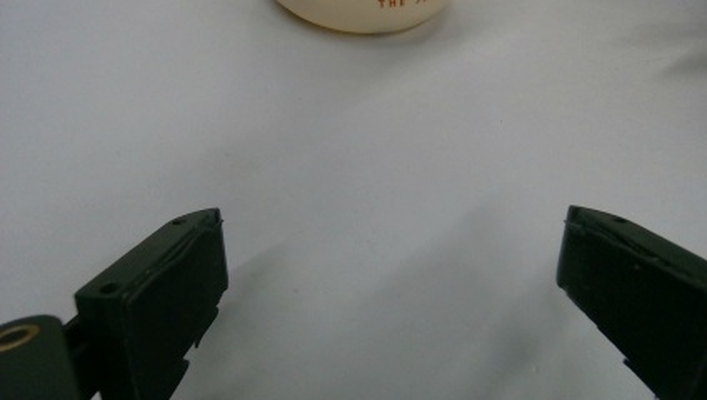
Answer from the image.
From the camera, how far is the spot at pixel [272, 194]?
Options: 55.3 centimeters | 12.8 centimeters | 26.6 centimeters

12.8 centimeters

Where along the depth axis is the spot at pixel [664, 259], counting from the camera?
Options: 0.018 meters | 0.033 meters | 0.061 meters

0.061 meters

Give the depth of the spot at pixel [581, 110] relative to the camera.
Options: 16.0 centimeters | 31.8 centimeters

16.0 centimeters

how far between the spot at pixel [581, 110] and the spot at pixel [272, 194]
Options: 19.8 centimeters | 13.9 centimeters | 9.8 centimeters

13.9 centimeters

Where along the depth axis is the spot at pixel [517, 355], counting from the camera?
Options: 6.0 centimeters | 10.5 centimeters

10.5 centimeters

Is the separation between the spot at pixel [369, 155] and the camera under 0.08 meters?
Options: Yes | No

No

